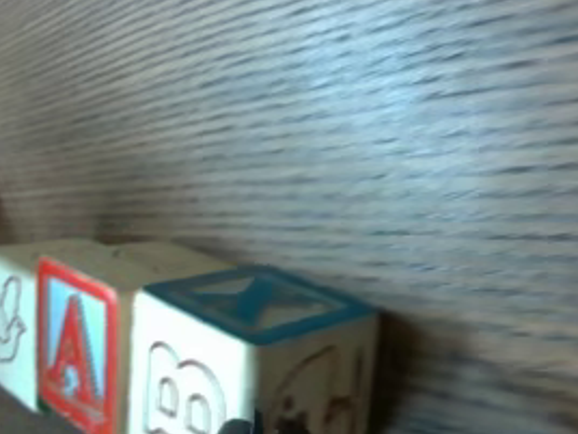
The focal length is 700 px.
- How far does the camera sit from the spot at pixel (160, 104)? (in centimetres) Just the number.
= 15.4
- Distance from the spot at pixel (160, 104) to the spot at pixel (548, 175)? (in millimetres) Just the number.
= 89
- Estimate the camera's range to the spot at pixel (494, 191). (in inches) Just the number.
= 4.0
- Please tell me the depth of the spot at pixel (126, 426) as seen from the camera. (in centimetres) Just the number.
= 12.0
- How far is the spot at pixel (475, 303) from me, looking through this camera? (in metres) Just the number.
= 0.105
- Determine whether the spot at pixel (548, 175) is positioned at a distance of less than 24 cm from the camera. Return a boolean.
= True
